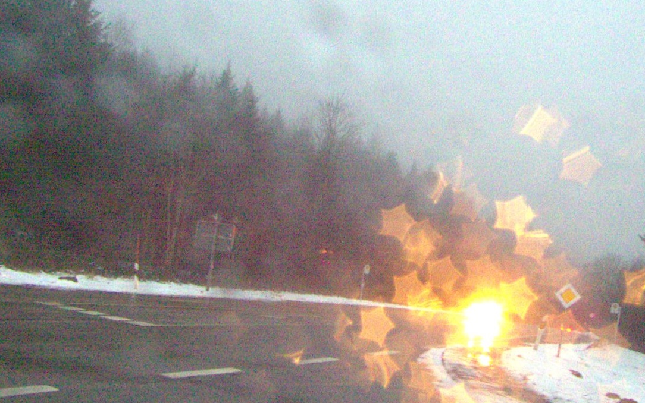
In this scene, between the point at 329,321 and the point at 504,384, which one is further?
the point at 329,321

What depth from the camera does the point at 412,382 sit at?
946 cm

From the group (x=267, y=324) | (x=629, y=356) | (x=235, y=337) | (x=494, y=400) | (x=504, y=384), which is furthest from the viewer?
(x=629, y=356)

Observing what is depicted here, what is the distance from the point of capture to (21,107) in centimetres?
3346

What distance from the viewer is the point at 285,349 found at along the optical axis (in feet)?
37.6

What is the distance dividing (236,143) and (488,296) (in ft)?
72.4

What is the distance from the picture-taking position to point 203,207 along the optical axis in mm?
49303

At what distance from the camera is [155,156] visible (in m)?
33.9

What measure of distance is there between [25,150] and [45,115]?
3.70 meters

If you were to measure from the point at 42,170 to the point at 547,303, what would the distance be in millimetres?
25720

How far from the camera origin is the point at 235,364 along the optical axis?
9.10 metres

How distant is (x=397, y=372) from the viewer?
1031 centimetres

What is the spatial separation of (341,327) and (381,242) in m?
43.3

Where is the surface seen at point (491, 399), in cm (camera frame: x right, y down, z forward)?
(239, 269, 791)

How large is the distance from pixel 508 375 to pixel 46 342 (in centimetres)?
828

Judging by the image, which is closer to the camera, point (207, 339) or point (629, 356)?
point (207, 339)

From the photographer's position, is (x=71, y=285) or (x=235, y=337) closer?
(x=235, y=337)

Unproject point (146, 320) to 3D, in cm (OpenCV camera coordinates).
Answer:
(-381, 250, 1284)

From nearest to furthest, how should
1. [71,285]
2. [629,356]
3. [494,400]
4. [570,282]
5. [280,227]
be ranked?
[494,400]
[570,282]
[71,285]
[629,356]
[280,227]

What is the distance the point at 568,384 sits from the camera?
11.1 m

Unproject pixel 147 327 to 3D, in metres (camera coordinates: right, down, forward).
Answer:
(-3.49, 2.45, 11.87)

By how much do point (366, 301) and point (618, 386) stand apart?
39.9 m

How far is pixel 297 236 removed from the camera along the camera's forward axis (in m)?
56.9
